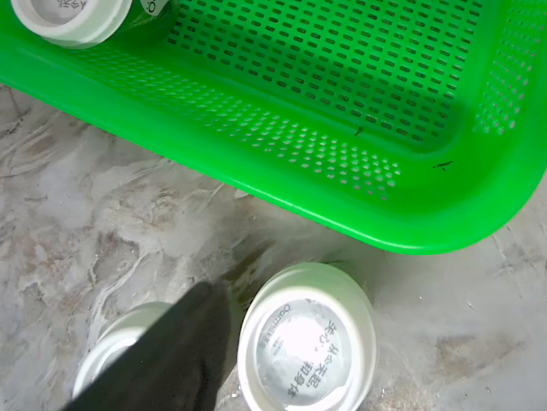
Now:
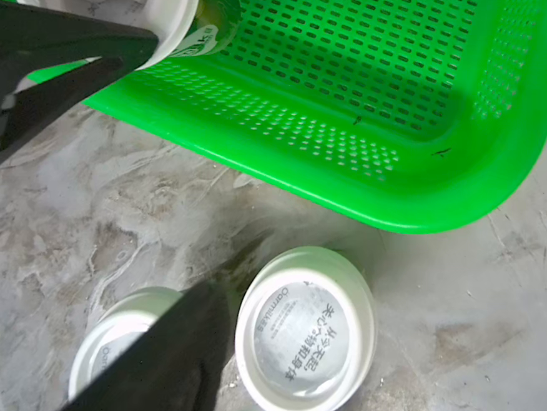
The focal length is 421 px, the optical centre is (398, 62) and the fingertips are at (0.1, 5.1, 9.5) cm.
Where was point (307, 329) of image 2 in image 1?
[309, 347]
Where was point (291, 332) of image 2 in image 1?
[294, 349]
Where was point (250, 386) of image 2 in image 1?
[252, 403]
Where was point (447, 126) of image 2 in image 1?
[449, 138]
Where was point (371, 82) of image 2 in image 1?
[372, 92]
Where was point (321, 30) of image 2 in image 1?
[322, 40]
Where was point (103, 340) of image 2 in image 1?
[107, 353]
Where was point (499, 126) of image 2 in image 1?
[502, 144]
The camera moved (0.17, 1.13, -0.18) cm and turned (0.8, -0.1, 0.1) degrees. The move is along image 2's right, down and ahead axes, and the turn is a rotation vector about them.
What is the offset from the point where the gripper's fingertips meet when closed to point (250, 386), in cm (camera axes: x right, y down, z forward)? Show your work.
Same point in image 1: (252, 403)
Lens distortion: small
Corrected for the turn = (252, 403) rotated by (-0.8, 0.1, -0.1) degrees = (252, 413)
Parallax in y = 413 - 386 = 27 px
Pixels from centre = 413 - 62 = 351 px
Depth = (focal length · move down - pixels from centre · move ahead) / parallax = (421 · 1.13 - 351 · (-0.18)) / 27 = (475.73 - (-63.18)) / 27 = 538.91 / 27 = 20.0 cm
Right of the camera ≈ -7.0 cm
Down from the camera ≈ 14.4 cm
From the fingertips = (right, down, depth) - fingertips = (-7.0, 14.4, 20.0) - (0.1, 5.1, 9.5) = (-7.1, 9.3, 10.5) cm
Is that point where the fingertips would close? no
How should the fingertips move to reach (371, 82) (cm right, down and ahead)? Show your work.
Same point in image 1: (372, 92)
Lens distortion: small
Corrected for the turn = (372, 92) rotated by (-0.8, 0.1, -0.1) degrees = (373, 98)
Parallax in y = 98 - 82 = 16 px
Pixels from centre = 98 - 62 = 36 px
Depth = (focal length · move down - pixels from centre · move ahead) / parallax = (421 · 1.13 - 36 · (-0.18)) / 16 = (475.73 - (-6.48)) / 16 = 482.21 / 16 = 30.1 cm
Right of the camera = (x - centre x) · depth / focal length = (371 - 398) · 30.1 / 421 = -1.9 cm
Down from the camera = (y - centre y) · depth / focal length = (82 - 62) · 30.1 / 421 = 1.4 cm
From the fingertips = (right, down, depth) - fingertips = (-1.9, 1.4, 30.1) - (0.1, 5.1, 9.5) = (-2.0, -3.7, 20.6) cm
Is that point where the fingertips would close? no
